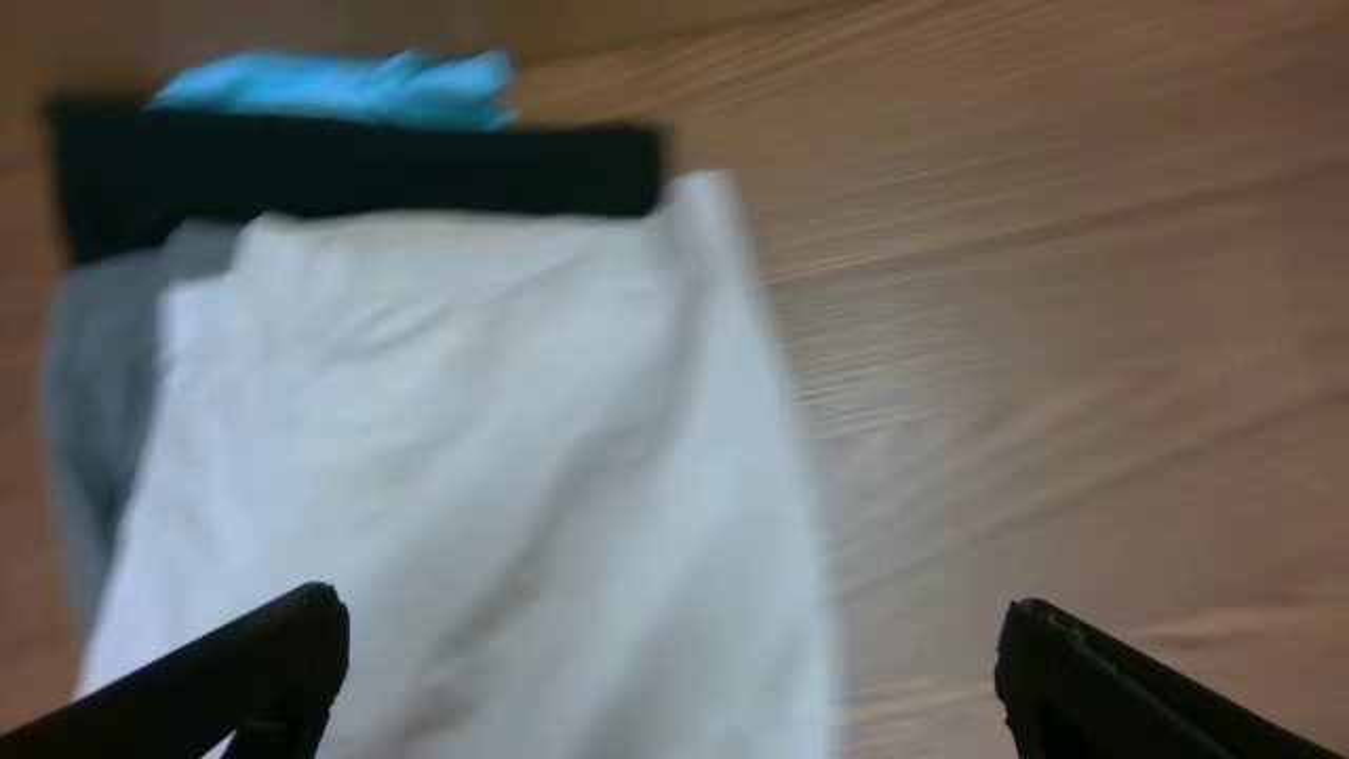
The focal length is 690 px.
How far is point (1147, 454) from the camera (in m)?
0.352
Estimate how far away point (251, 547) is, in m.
0.286
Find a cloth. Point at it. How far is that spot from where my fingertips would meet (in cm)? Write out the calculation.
Where the fingertips would meet: pixel (672, 624), depth: about 9.5 cm
Cloth: pixel (475, 435), depth: about 30.5 cm
Ahead = object depth - fingertip depth = 30.5 - 9.5 = 21.0 cm
Right of the fingertips: about -9.0 cm
Down from the fingertips: about -1.0 cm
Straight-line distance = sqrt(ahead^2 + right^2 + down^2) = sqrt(21.0^2 + (-9.0)^2 + (-1.0)^2) = 22.9 cm
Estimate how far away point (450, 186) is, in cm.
36.4
